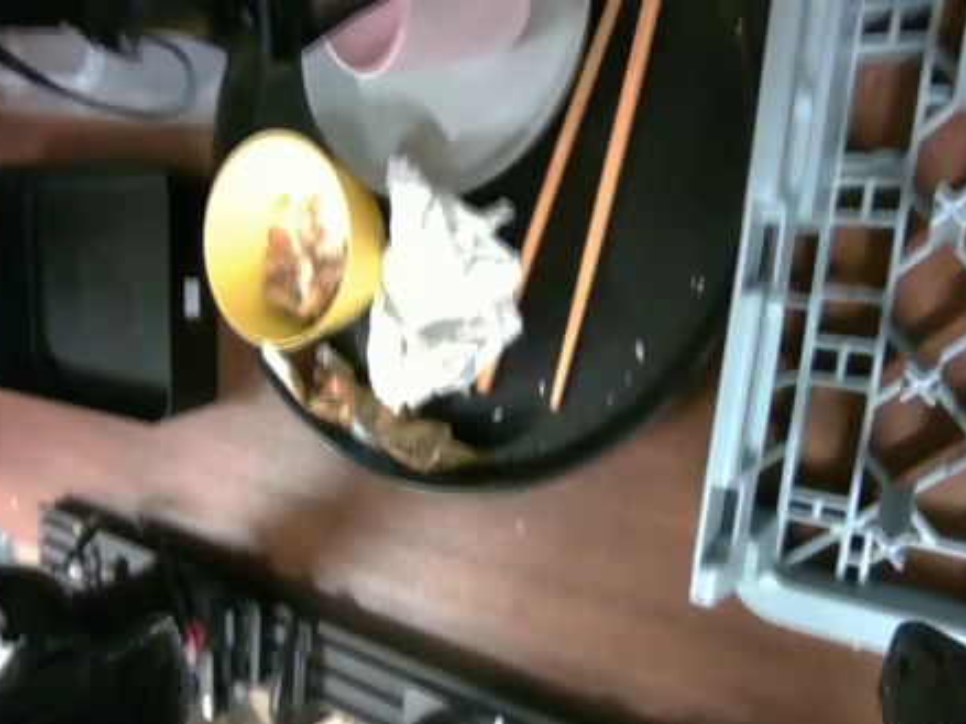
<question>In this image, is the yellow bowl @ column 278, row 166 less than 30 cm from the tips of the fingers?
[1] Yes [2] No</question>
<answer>2</answer>
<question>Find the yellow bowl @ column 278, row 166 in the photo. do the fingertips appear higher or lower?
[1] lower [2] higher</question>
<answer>1</answer>
